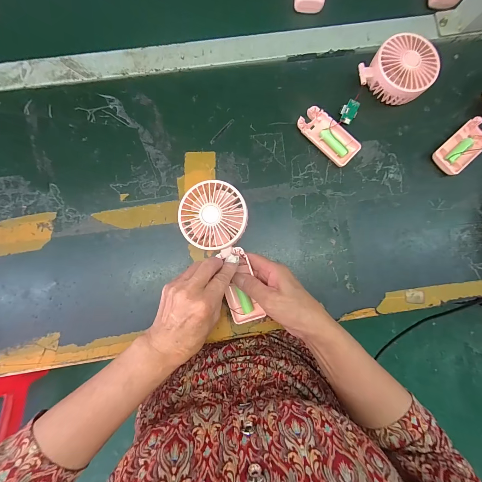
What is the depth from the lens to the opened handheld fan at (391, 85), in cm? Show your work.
Edges: (316, 147), (430, 41)
Real span parallel to the image plane ≈ 22.2 cm
Span in the image = √((430 − 316)² + (147 − 41)²) = 156 px
Focal length ≈ 250 px
Depth = focal length × real span ÷ span in the image = 250 × 22.2 ÷ 156 = 35.6 cm
